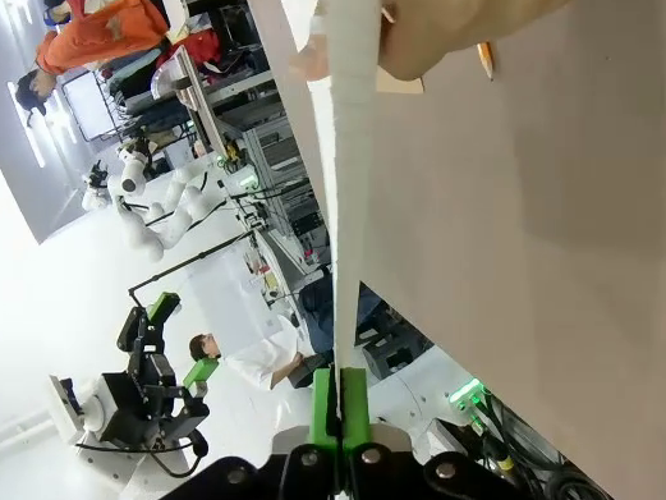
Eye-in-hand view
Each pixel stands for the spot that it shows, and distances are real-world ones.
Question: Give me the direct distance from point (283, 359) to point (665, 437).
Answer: 2.89 metres.

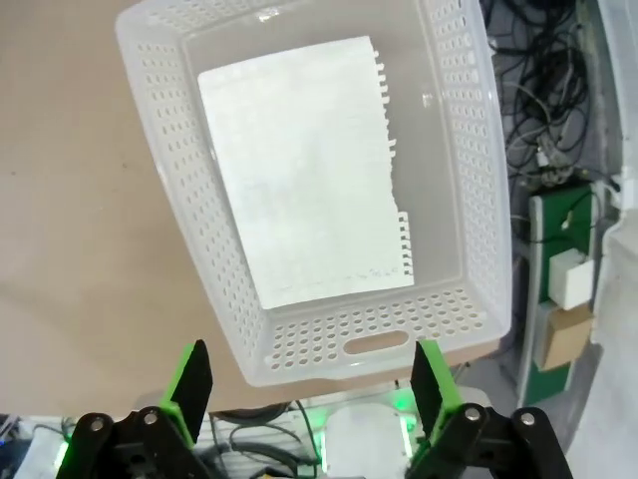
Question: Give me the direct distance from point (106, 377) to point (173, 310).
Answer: 0.17 metres.

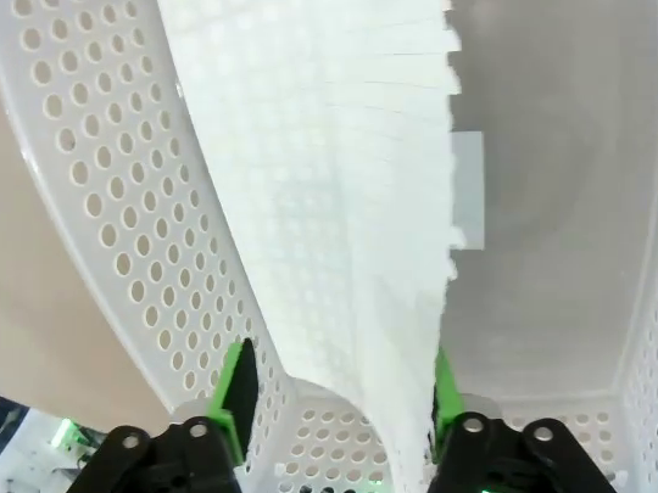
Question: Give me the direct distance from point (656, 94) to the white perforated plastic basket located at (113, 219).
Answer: 0.19 metres.

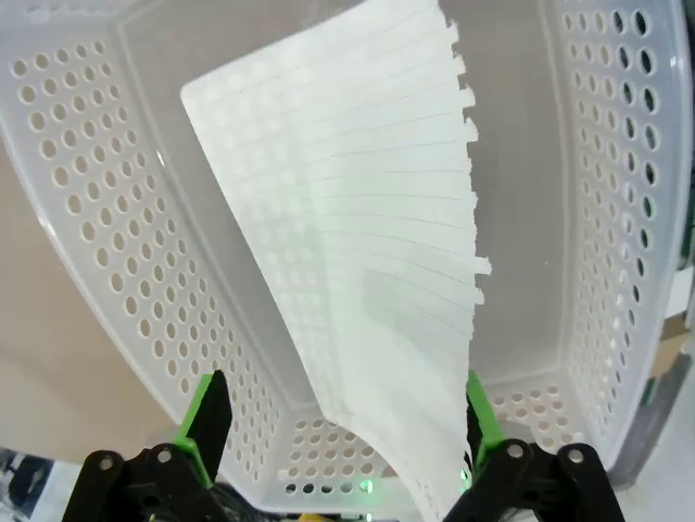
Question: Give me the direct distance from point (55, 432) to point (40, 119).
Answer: 0.45 metres.

